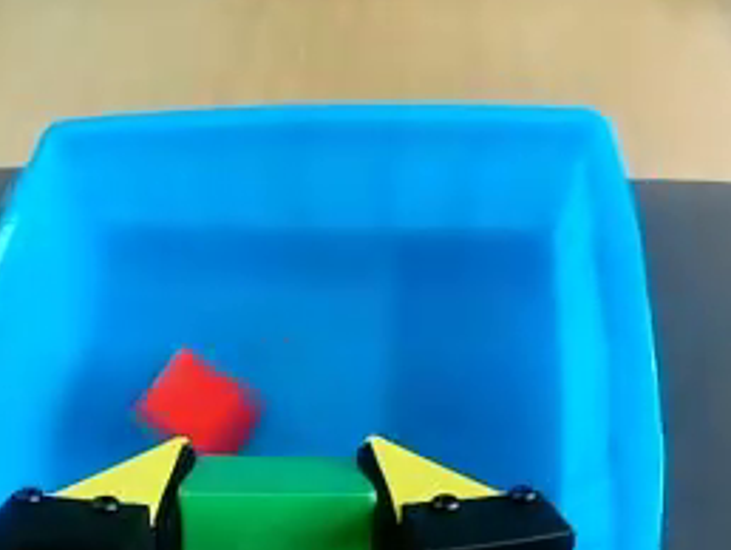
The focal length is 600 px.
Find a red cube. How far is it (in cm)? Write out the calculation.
Location: (194, 401)
Opposite edges: (156, 380), (246, 438)
Size in the image = √((246 - 156)² + (438 - 380)²) = 107 px
Physical size ≈ 3.9 cm
Depth = focal length × physical size / size in the image = 600 × 3.9 / 107 = 21.9 cm
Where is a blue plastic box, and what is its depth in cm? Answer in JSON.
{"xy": [415, 273], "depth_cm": 24.9}
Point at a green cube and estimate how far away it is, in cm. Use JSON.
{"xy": [276, 528], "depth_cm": 9.5}
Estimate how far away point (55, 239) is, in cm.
24.1
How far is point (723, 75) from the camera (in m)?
1.144
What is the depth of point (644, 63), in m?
1.207
